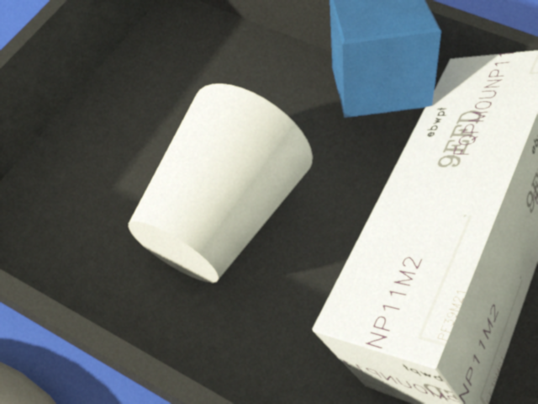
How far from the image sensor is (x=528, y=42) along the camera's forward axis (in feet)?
1.199

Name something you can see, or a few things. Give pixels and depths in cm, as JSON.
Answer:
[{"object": "cup", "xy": [219, 181], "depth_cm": 31.5}]

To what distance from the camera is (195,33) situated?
1.548 feet

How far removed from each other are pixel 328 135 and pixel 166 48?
0.509 feet

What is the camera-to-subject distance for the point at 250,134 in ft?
1.065

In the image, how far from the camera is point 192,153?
1.057ft

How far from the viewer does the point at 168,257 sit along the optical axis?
34.5 cm

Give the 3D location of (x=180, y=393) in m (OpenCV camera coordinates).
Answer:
(-0.042, 0.090, 0.267)

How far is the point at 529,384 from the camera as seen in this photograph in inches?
13.20

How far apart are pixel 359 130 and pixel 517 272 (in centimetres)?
16.2

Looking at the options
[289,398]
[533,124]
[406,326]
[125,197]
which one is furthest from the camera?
[125,197]

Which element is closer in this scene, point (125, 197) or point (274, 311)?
point (274, 311)

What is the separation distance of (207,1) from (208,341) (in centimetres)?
29.0

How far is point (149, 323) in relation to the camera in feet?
1.171

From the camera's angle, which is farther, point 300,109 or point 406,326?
point 300,109

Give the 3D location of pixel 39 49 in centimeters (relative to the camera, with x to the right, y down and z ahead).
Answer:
(-15.7, -10.4, 38.7)

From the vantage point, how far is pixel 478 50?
387 mm

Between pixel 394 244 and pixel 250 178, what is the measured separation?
0.287ft
